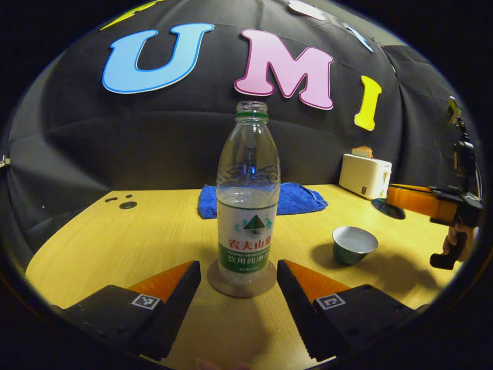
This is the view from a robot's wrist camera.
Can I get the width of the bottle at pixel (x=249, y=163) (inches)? 2.2
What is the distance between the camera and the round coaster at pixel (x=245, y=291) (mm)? 166
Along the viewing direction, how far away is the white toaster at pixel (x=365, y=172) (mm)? 494
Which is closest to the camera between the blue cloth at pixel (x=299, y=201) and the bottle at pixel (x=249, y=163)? bottle
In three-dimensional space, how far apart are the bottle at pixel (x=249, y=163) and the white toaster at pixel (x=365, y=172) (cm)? 60.1
